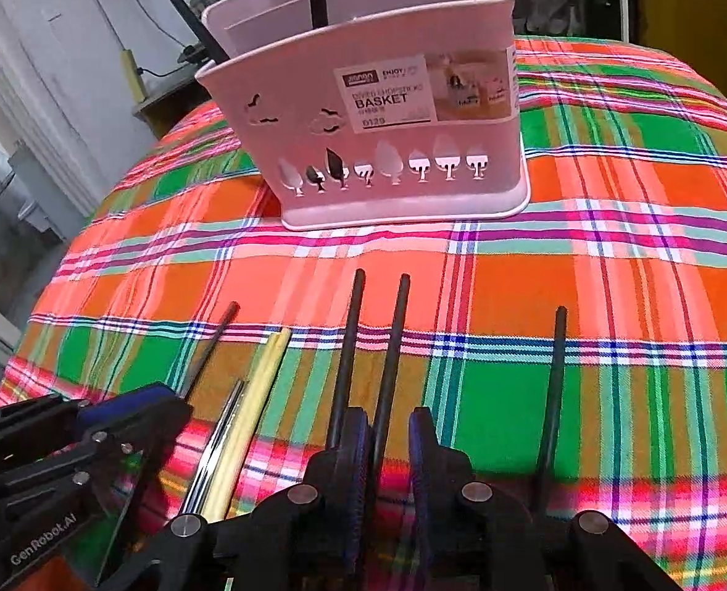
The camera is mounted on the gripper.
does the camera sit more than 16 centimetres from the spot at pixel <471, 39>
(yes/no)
no
